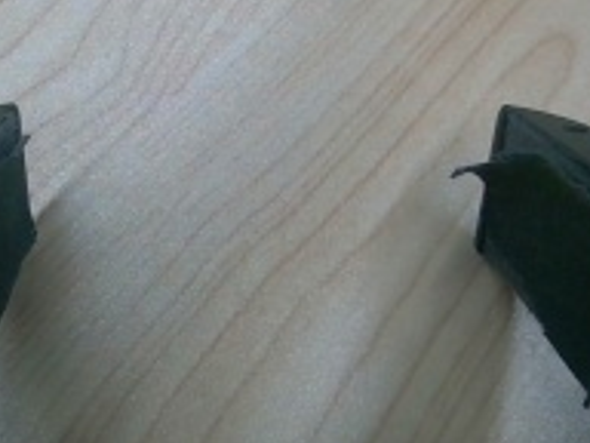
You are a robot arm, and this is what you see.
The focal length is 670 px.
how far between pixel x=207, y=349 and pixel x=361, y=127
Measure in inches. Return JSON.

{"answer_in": 1.8}

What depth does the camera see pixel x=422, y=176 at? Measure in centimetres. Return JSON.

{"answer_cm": 11.6}

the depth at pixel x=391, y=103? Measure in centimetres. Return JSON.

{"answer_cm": 12.0}

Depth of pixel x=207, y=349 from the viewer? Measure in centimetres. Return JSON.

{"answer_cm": 10.0}

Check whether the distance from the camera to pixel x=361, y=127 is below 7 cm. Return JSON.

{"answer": false}

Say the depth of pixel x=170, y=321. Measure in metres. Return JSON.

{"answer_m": 0.101}

